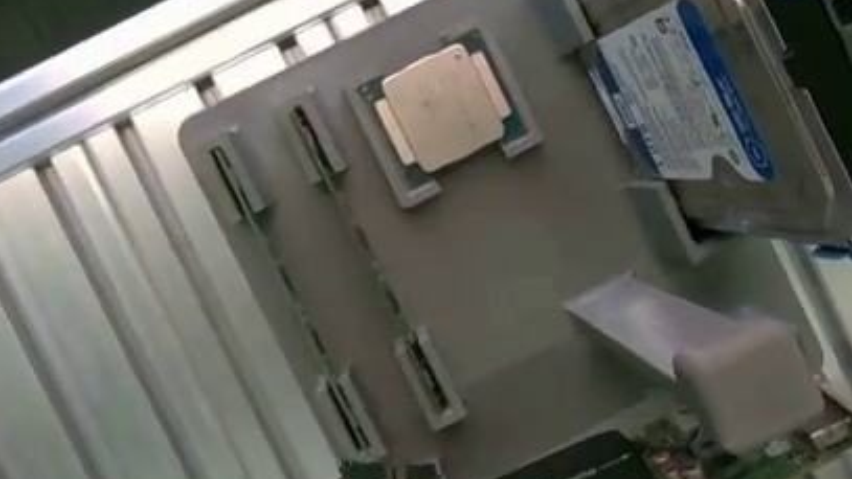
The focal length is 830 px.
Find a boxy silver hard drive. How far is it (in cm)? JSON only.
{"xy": [731, 88], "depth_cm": 23.1}
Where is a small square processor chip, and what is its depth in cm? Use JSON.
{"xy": [444, 107], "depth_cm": 33.5}
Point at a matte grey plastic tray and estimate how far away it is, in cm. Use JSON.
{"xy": [522, 281], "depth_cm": 34.9}
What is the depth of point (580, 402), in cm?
34.8
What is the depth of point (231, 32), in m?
0.360
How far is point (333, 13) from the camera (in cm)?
35.9
